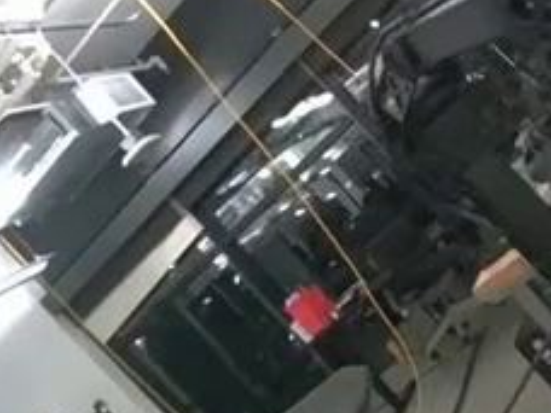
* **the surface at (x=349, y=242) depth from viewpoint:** 4.87 meters
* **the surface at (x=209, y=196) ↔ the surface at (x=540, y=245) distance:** 4.47 meters
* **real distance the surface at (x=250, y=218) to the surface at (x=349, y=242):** 0.65 meters
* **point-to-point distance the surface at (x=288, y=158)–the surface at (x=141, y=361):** 1.66 meters
